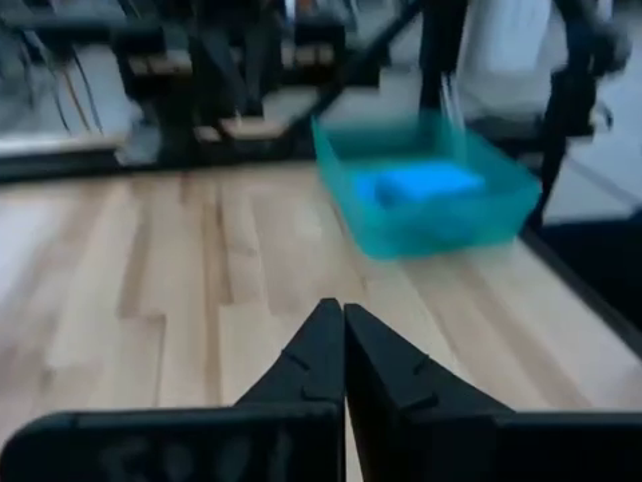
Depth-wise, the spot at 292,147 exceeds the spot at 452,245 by 183 millimeters.
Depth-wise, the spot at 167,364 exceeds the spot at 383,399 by 260 millimeters.
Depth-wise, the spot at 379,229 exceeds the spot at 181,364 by 91 millimeters.
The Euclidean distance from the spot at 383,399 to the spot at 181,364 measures 295 millimeters.
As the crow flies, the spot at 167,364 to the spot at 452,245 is 299 millimeters.
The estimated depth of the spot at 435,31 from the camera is 601 millimeters.
